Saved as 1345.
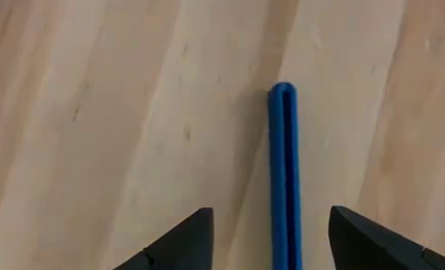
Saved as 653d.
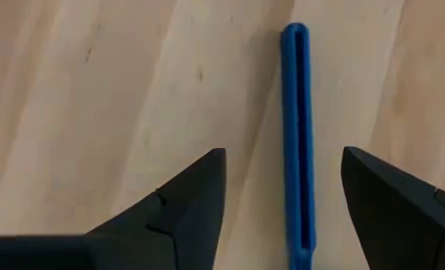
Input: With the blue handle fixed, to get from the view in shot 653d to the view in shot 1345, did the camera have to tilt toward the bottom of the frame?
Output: No
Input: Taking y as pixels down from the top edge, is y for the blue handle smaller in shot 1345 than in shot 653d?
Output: No
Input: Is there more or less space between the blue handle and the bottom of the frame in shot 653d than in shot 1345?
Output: More
